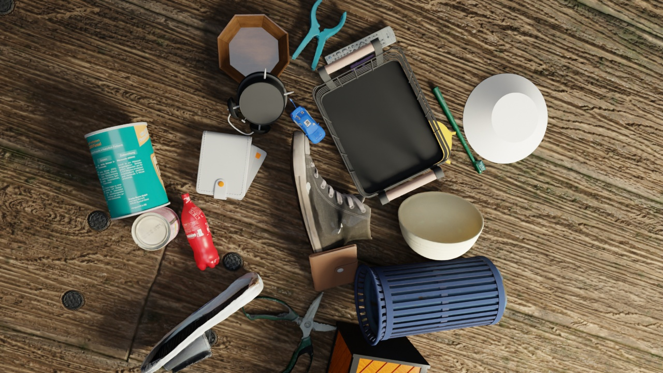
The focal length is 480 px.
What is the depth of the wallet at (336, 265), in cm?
87.2
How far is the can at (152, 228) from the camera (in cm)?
83.2
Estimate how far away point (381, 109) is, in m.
0.74
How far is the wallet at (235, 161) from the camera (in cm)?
85.9
